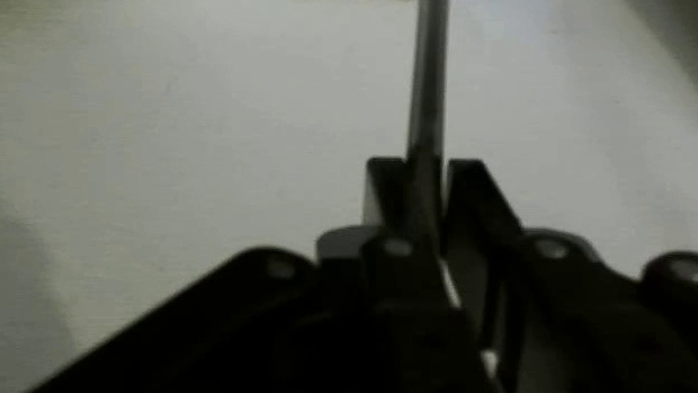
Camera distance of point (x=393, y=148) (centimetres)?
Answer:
41.7 cm
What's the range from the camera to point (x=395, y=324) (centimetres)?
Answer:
10.3 cm
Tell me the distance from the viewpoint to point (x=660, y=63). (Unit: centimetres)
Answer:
54.8 cm
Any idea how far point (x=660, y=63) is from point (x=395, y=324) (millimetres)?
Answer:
496 mm
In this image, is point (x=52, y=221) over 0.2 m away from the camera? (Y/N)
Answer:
Y
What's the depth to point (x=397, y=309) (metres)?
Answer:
0.107 m
